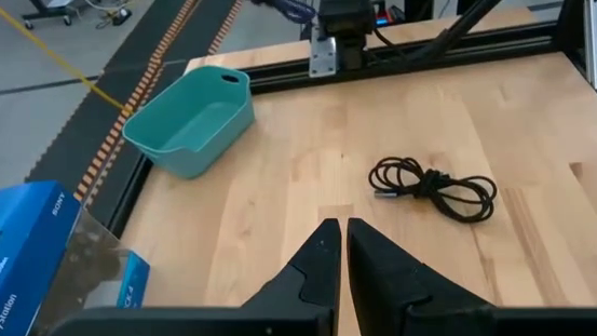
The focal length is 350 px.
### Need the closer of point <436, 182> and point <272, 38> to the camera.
point <436, 182>

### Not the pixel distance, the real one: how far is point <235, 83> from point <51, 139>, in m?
2.29 metres

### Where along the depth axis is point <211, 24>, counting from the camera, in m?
3.00 metres

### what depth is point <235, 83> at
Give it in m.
0.64 metres

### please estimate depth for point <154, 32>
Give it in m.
3.14 metres

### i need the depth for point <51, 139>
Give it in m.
2.35 metres

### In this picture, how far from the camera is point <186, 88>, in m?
0.65 metres

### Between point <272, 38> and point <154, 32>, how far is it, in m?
1.22 metres

